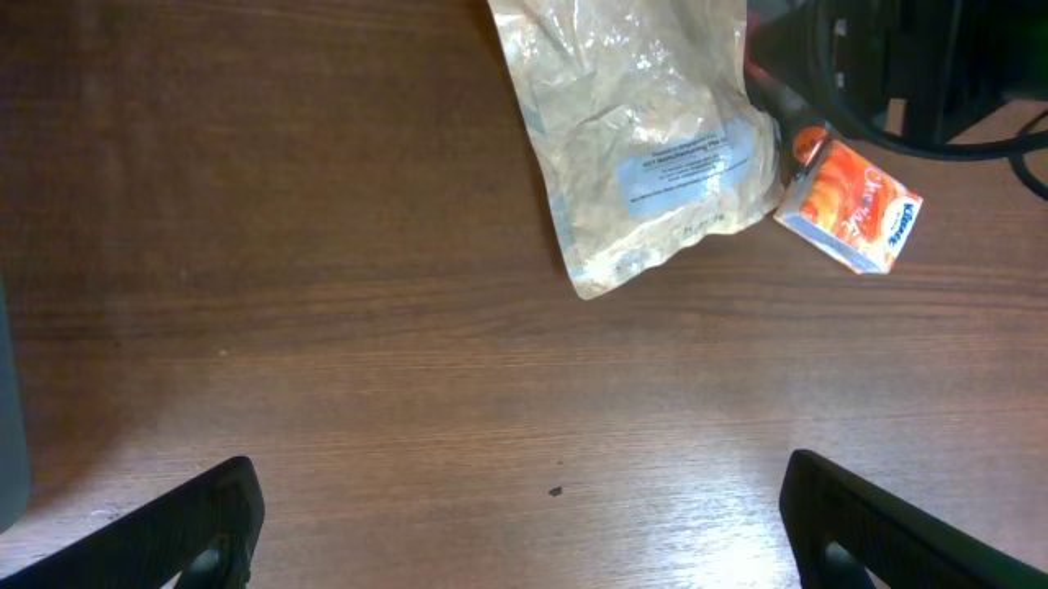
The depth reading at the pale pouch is 286 millimeters.
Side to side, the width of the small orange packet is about 56 millimeters.
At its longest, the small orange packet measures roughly 79 millimeters.
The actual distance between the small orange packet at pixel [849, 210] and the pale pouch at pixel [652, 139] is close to 128 millimeters.
